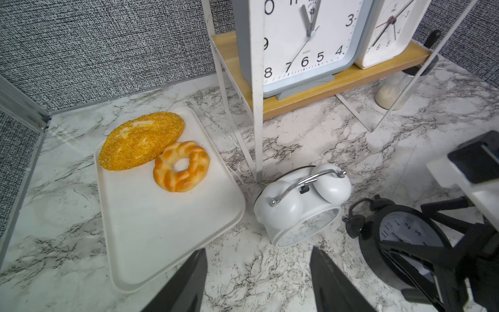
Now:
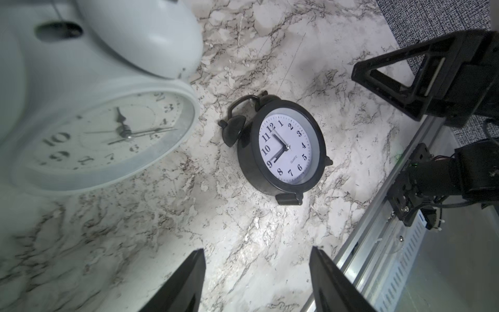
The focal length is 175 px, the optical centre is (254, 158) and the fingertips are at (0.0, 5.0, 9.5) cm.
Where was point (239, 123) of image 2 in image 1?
[360, 221]
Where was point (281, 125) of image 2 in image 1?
[398, 225]
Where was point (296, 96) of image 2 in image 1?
[412, 198]
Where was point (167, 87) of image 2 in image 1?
[334, 207]
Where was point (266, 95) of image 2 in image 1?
[379, 198]
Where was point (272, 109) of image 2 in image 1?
[388, 212]
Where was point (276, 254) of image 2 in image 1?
out of view
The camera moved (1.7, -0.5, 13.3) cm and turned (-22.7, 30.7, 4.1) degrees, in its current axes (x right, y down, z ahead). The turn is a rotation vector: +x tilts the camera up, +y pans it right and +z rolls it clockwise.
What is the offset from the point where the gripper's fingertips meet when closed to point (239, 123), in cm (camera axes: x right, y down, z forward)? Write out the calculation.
In image 1: (360, 221)
Lens distortion: small, but non-square pixels can throw off triangulation
Depth by eye ≈ 18.6 cm
Right of the camera ≈ -1.6 cm
Down from the camera ≈ -3.5 cm
Offset = (right, down, depth) − fingertips = (-1.6, -3.5, 18.6) − (0.0, 5.0, 9.5) = (-1.6, -8.5, 9.1) cm
Would the fingertips close on that exact spot? no
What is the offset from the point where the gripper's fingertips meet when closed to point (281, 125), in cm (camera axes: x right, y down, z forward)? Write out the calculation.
In image 1: (398, 225)
Lens distortion: small, but non-square pixels can throw off triangulation
Depth by eye ≈ 20.3 cm
Right of the camera ≈ 3.1 cm
Down from the camera ≈ -3.6 cm
Offset = (right, down, depth) − fingertips = (3.1, -3.6, 20.3) − (0.0, 5.0, 9.5) = (3.1, -8.6, 10.8) cm
Would the fingertips close on that exact spot? no
